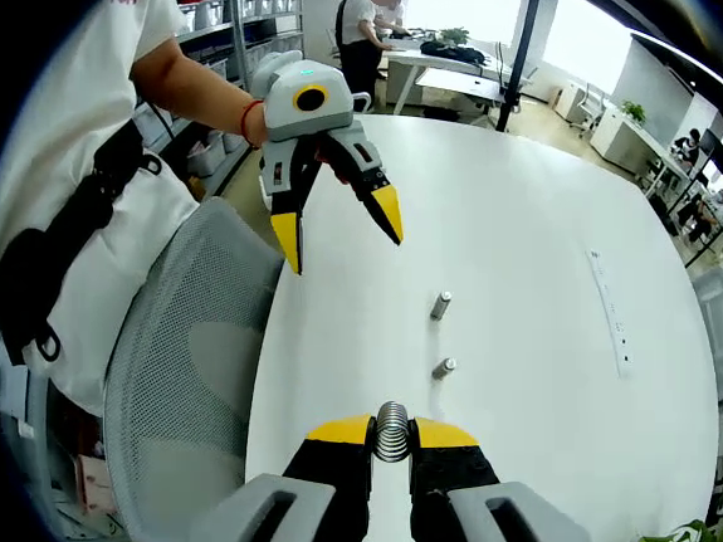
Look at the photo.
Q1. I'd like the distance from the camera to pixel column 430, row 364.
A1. About 0.310m.

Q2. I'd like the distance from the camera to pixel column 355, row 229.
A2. About 0.436m.

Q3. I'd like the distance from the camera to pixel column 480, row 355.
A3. About 0.312m.

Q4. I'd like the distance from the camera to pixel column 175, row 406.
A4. About 0.229m.

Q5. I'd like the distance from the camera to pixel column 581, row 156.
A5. About 2.276m.

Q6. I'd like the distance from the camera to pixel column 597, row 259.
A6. About 0.398m.

